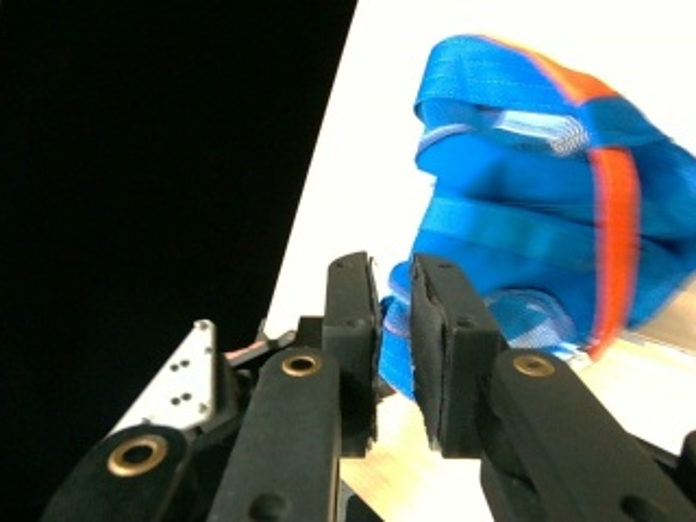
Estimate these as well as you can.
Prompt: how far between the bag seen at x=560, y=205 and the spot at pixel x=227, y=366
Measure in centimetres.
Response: 20.2 centimeters.

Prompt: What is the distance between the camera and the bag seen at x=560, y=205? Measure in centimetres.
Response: 17.8 centimeters.

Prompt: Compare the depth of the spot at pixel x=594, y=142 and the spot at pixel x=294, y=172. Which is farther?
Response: The spot at pixel x=294, y=172.

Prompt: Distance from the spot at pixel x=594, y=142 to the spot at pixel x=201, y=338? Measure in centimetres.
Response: 22.0 centimeters.

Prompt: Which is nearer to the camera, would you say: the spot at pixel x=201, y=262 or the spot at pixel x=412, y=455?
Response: The spot at pixel x=412, y=455.

